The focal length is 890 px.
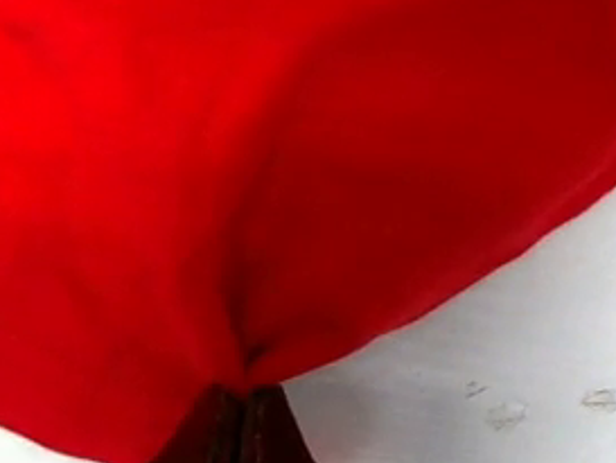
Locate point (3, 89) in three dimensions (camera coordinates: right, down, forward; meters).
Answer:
(-0.043, -0.020, 0.126)

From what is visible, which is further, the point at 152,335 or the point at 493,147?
the point at 152,335

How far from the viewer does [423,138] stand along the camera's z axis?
0.117m

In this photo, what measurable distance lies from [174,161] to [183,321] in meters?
0.026

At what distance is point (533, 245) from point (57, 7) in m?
0.073

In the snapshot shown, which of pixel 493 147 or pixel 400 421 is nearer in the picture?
pixel 493 147

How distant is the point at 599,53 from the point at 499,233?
0.087ft

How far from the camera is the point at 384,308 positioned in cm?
13.0

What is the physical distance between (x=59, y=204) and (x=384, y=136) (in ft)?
0.165

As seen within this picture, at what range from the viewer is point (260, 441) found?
0.111m

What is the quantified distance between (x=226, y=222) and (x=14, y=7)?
41mm

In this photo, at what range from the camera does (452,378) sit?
14.1cm

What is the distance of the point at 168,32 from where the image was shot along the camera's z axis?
118 mm

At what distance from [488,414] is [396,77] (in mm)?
61

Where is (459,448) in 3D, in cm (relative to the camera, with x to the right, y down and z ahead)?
(2.6, 3.7, 14.9)

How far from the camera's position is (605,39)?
109 mm

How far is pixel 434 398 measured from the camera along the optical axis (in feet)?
0.471

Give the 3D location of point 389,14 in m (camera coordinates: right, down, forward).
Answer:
(0.010, -0.026, 0.111)

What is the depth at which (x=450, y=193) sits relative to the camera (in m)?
0.120

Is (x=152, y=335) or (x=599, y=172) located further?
(x=152, y=335)

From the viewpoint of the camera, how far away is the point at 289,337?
0.134 meters
